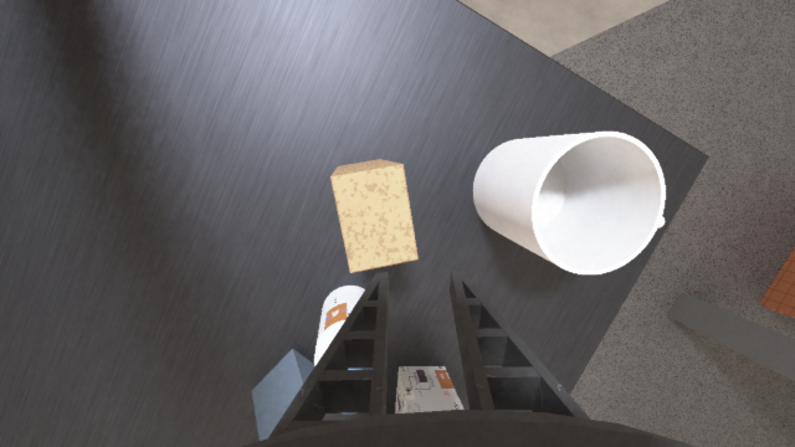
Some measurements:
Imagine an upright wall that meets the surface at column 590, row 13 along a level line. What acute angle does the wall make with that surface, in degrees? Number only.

0

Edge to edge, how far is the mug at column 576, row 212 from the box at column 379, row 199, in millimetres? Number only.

74

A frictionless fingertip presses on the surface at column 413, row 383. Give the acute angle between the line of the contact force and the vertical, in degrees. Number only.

90

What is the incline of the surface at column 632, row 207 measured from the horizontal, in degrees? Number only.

90

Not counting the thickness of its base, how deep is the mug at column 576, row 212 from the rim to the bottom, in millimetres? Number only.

96

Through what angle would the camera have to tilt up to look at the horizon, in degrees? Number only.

76

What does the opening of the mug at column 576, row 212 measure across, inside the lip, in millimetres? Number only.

82

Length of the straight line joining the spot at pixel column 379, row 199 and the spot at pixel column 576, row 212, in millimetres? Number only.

199

